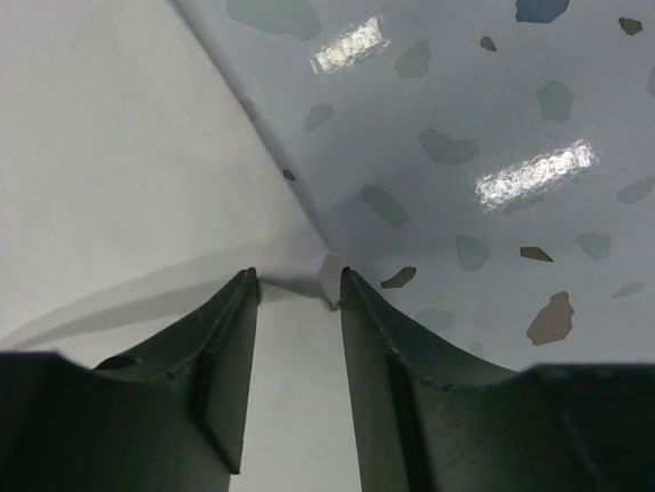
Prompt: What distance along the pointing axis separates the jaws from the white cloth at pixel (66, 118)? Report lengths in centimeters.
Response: About 5.5 cm.

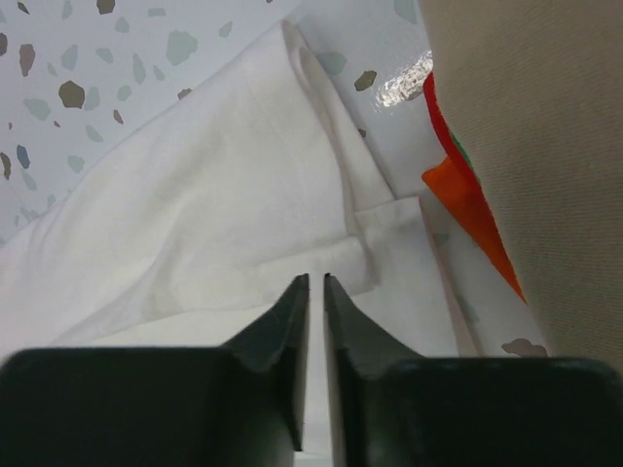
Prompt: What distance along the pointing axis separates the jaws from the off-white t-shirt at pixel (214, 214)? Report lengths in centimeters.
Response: About 6.4 cm.

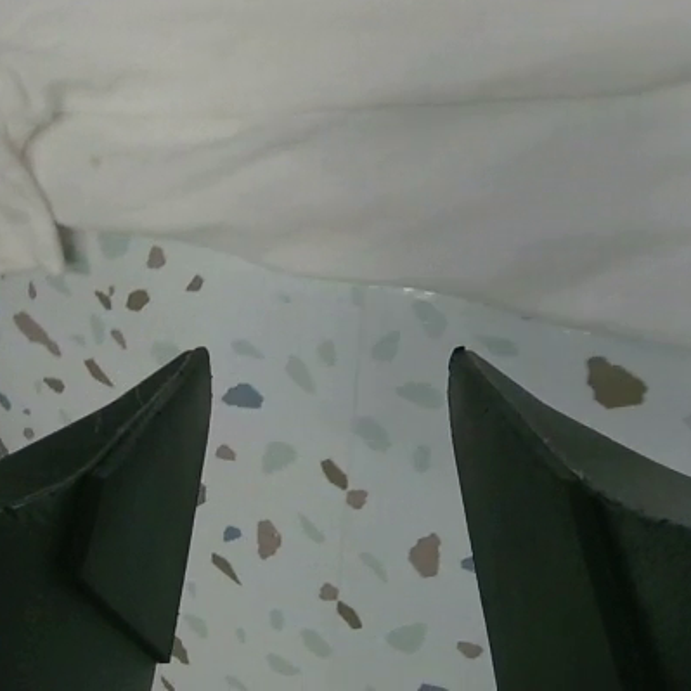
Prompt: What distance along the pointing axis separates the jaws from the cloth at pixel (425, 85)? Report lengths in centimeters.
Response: About 10.1 cm.

